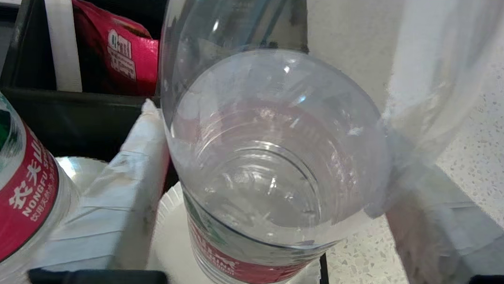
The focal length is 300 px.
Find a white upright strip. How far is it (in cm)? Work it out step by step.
Position in the image: (61, 32)
Opposite edges: (49, 33), (74, 29)
Size in the image = √((74 − 49)² + (33 − 29)²) = 25 px
Actual size ≈ 1.4 cm
Depth = focal length × actual size / size in the image = 300 × 1.4 / 25 = 16.8 cm
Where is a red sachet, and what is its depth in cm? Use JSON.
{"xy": [127, 60], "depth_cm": 18.1}
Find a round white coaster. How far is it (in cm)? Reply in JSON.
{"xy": [169, 249], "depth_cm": 17.4}
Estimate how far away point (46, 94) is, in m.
0.153
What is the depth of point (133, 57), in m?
0.177
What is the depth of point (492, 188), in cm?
24.4
